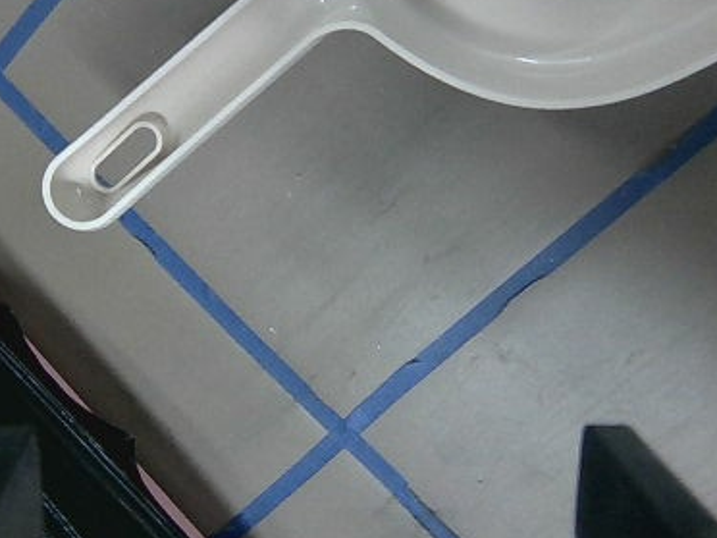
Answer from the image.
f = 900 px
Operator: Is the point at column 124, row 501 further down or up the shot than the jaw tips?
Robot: down
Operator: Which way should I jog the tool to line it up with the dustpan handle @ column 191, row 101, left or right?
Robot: left
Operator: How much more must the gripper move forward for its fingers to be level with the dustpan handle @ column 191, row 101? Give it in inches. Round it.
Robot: 7
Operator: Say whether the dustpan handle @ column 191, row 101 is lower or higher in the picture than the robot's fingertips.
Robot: higher
